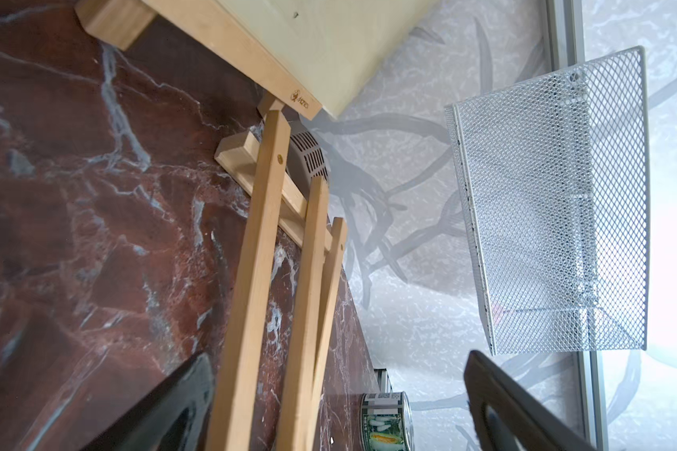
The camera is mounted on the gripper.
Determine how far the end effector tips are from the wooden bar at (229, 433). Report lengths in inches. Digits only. 2.7
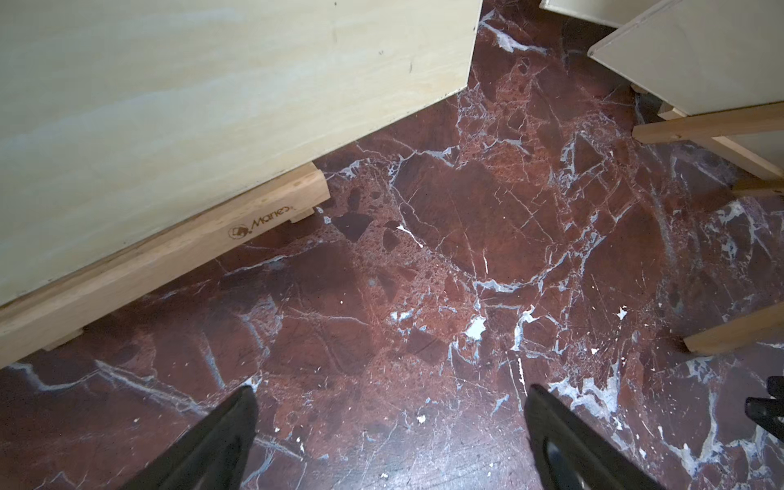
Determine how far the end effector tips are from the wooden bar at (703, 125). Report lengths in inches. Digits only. 14.8
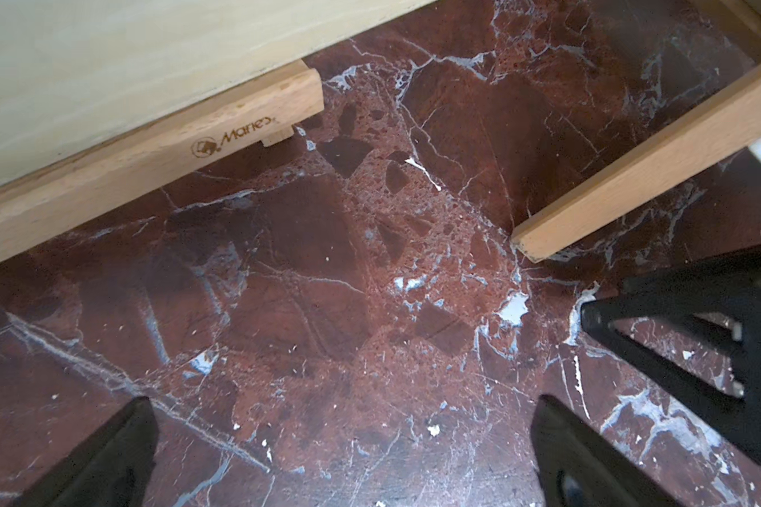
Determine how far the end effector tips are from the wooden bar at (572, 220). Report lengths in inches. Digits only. 6.5
